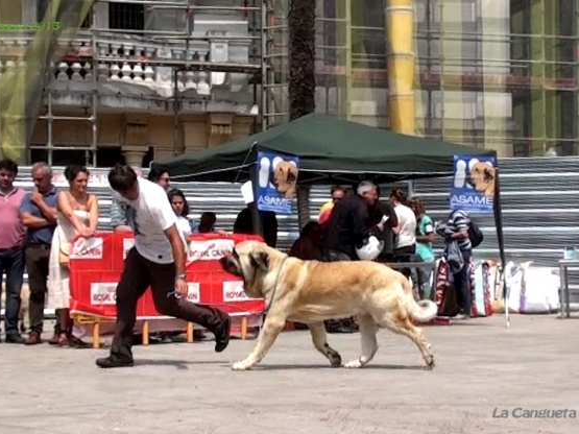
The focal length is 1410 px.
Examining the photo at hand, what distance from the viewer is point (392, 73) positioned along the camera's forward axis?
1015 inches

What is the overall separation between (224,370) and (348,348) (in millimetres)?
2702

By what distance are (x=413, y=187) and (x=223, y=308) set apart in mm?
7576

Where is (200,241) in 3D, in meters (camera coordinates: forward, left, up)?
(14.93, 0.94, -0.26)

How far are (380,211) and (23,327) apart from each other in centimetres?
432

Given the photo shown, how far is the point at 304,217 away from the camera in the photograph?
65.0 ft

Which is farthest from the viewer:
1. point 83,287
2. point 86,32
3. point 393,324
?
point 86,32

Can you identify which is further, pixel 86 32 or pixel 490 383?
pixel 86 32

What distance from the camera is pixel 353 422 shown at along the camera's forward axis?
28.2 feet

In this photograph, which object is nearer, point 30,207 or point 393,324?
point 393,324

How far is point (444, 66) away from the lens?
2631cm

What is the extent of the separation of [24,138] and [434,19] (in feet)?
27.1

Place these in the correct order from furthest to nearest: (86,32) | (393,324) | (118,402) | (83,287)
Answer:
(86,32) > (83,287) > (393,324) > (118,402)

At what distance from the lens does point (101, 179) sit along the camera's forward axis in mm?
19972

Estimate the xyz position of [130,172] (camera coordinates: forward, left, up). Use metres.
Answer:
(11.16, 1.26, 0.35)

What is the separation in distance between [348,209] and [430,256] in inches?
148

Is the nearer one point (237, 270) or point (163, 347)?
point (237, 270)

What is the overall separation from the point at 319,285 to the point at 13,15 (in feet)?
44.8

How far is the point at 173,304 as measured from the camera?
11.6 meters

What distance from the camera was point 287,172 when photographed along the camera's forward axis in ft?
51.4

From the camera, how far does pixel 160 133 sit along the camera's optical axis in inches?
1040

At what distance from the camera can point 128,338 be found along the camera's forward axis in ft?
38.8

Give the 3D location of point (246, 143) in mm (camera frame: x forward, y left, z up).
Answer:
(16107, 489, 841)
